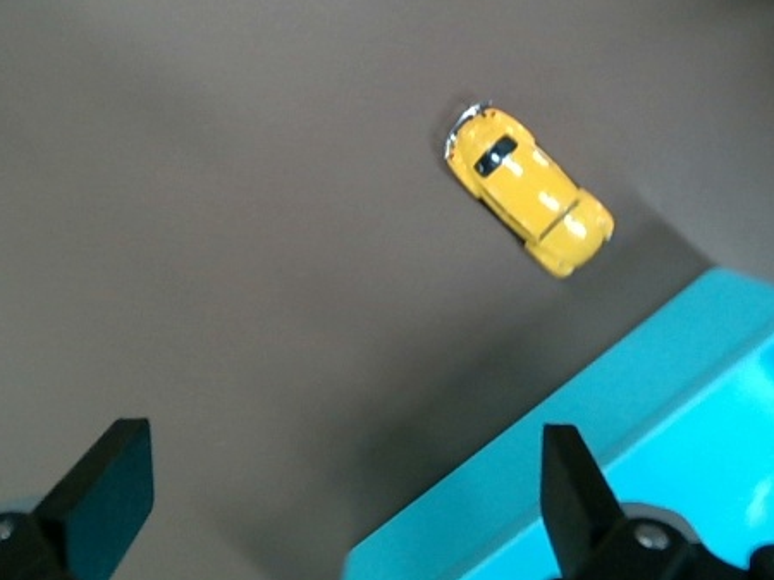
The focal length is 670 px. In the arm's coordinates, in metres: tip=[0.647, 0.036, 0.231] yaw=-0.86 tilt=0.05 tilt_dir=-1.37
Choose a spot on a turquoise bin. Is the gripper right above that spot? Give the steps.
Turquoise bin: at (749, 412)
Where the gripper would land: (357, 242)
Gap right in the picture ≈ 0.246 m
Gap up in the picture ≈ -0.118 m
Picture right, in the arm's axes = (cos(yaw), sin(yaw)) = (cos(-0.86), sin(-0.86)) = (0.652, -0.758)
Picture up, in the arm's axes = (-sin(yaw), cos(yaw)) = (0.758, 0.652)
Move = gap right × picture right + gap up × picture up = 0.246 × (0.652, -0.758) + (-0.118) × (0.758, 0.652) = (0.071, -0.263) m
Goal = tip + move = (0.647, 0.036) + (0.071, -0.263) = (0.718, -0.227) m
Length of the move = √(0.071² + (-0.263)²) = 0.272 m
Lined up (within 0.02 m)? 0.272 ≥ 0.02, so no
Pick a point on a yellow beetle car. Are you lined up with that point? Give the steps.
Yellow beetle car: at (561, 226)
Where the gripper would land: (357, 242)
Gap right in the picture ≈ 0.113 m
Gap up in the picture ≈ 0.012 m
Picture right, in the arm's axes = (cos(yaw), sin(yaw)) = (cos(-0.86), sin(-0.86)) = (0.652, -0.758)
Picture up, in the arm's axes = (-sin(yaw), cos(yaw)) = (0.758, 0.652)
Move = gap right × picture right + gap up × picture up = 0.113 × (0.652, -0.758) + 0.012 × (0.758, 0.652) = (0.083, -0.078) m
Goal = tip + move = (0.647, 0.036) + (0.083, -0.078) = (0.730, -0.042) m
Length of the move = √(0.083² + (-0.078)²) = 0.114 m
Lined up (within 0.02 m)? 0.114 ≥ 0.02, so no
